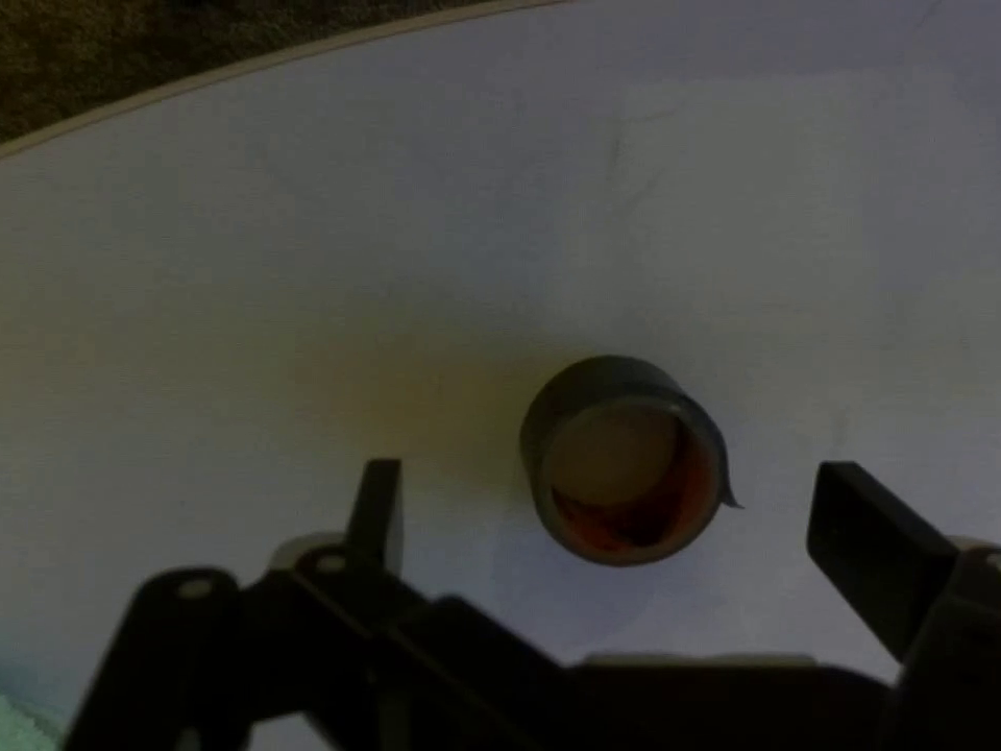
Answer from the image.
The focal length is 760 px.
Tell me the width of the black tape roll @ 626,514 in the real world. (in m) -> 0.048 m
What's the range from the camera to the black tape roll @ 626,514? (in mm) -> 207 mm
